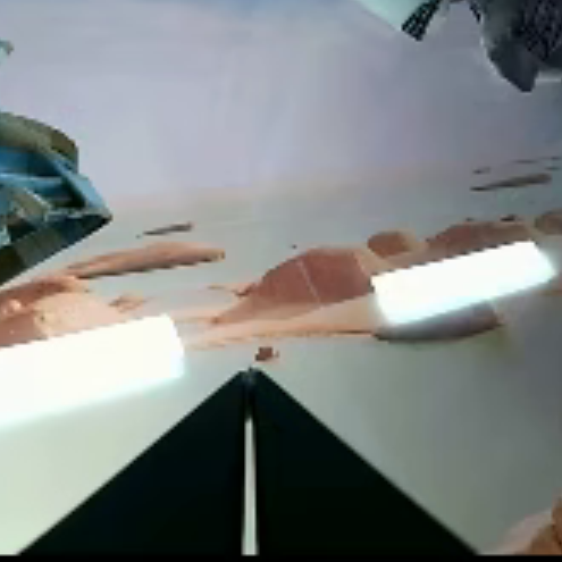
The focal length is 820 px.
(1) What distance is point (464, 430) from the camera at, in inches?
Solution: ~31.7 inches
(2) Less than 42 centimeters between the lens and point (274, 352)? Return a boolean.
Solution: false
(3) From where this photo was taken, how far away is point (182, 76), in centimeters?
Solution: ~91.9 centimeters
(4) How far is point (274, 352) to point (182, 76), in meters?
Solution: ~0.352 meters
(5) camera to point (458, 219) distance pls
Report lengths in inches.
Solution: ~39.2 inches
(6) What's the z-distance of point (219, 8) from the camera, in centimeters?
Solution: ~99.9 centimeters
